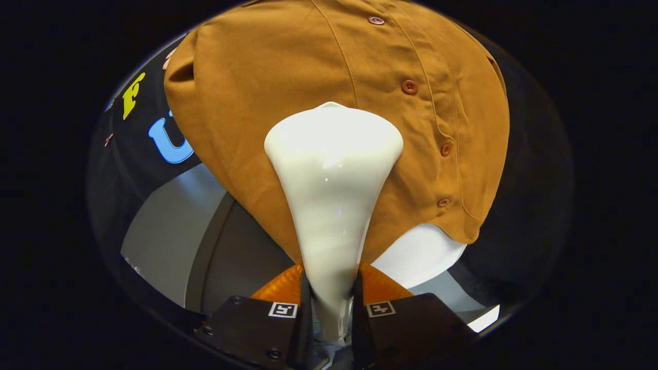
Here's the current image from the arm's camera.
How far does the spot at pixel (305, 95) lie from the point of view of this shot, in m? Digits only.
0.120
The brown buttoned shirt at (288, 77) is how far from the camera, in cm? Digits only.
10.8
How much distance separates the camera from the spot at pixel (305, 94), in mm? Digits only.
119
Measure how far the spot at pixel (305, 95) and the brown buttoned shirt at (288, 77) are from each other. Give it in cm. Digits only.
2.7
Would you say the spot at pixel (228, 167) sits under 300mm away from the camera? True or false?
True
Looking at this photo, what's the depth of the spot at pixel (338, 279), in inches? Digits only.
4.1
